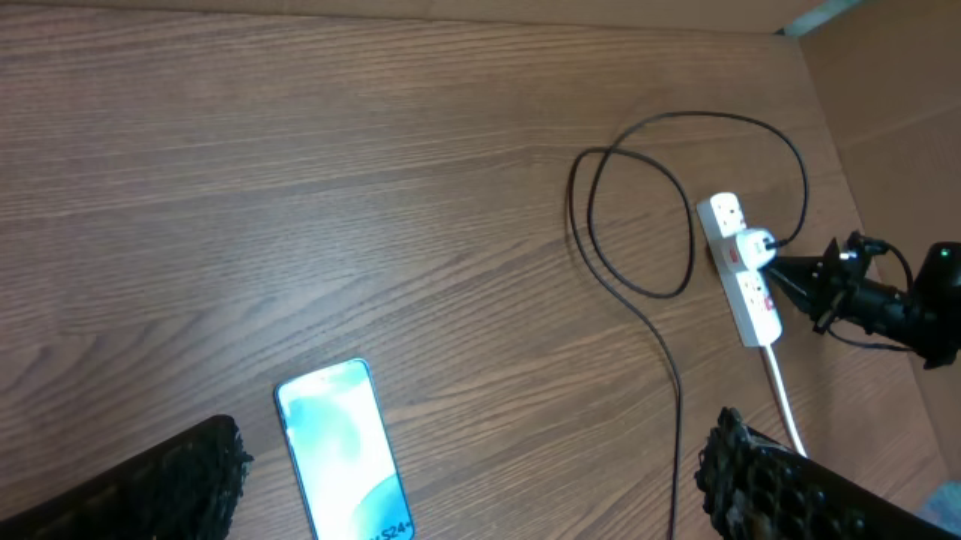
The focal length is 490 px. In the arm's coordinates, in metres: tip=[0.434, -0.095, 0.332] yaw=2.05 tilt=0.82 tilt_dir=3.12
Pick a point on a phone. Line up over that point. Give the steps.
Phone: at (352, 488)
Spot straight below the gripper: (288, 402)
Gap right in the picture ≈ 0.054 m
Gap up in the picture ≈ -0.067 m
Picture right, in the arm's axes = (cos(yaw), sin(yaw)) = (cos(2.05), sin(2.05)) = (-0.461, 0.887)
Picture up, in the arm's axes = (-sin(yaw), cos(yaw)) = (-0.887, -0.461)
Move = gap right · picture right + gap up · picture up = 0.054 · (-0.461, 0.887) + (-0.067) · (-0.887, -0.461) = (0.035, 0.079) m
New position = tip + move = (0.434, -0.095) + (0.035, 0.079) = (0.469, -0.016) m
Length of the move = √(0.035² + 0.079²) = 0.086 m
Lined up before the move (within 0.02 m)? 0.086 ≥ 0.02, so no
